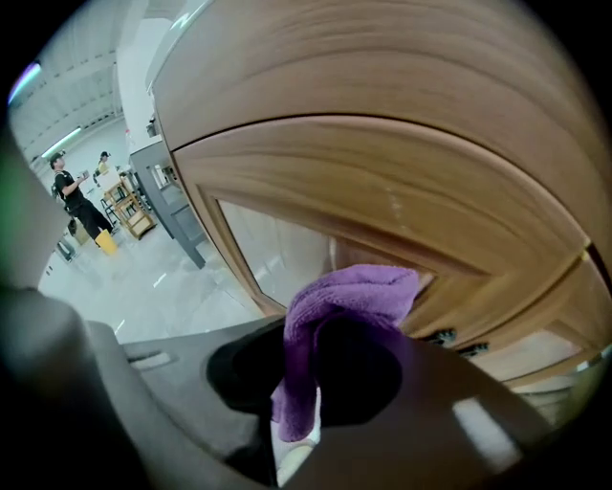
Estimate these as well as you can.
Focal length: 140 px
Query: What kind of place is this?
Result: It is a large, bright indoor space with a shiny pale floor and strip lights on the ceiling.
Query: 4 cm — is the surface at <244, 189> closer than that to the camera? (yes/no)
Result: No.
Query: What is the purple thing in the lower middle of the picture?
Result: It is a soft, fuzzy cloth.
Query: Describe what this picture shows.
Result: A fisheye wrist-camera view shows a gripper with a purple cloth in front of a wooden cabinet, with people standing in a bright room in the background.
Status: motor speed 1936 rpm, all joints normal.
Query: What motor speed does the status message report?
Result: 1936 rpm
